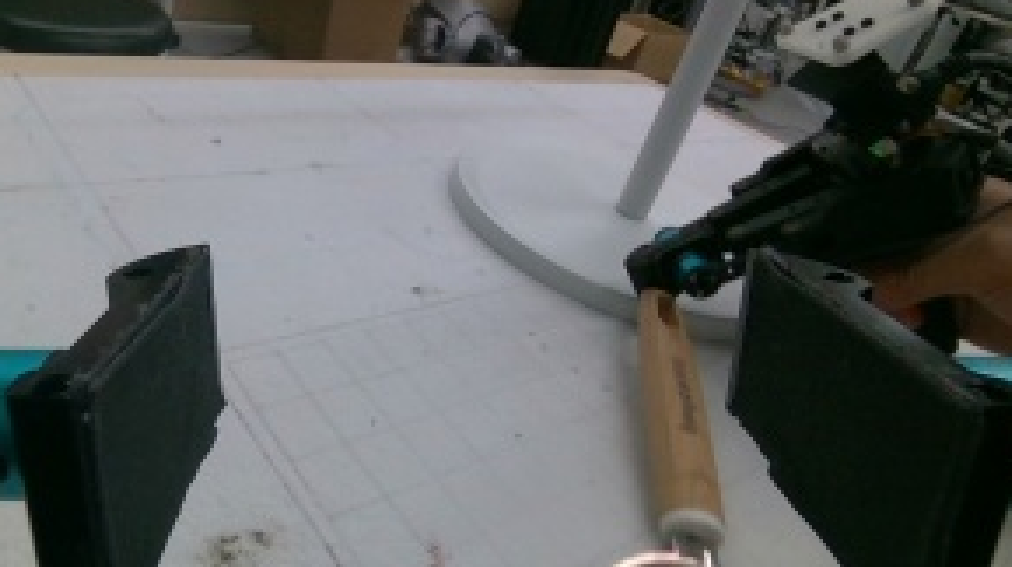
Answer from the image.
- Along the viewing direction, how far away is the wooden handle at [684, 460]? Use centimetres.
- About 24.8 centimetres
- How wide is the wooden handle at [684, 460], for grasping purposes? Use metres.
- About 0.019 metres
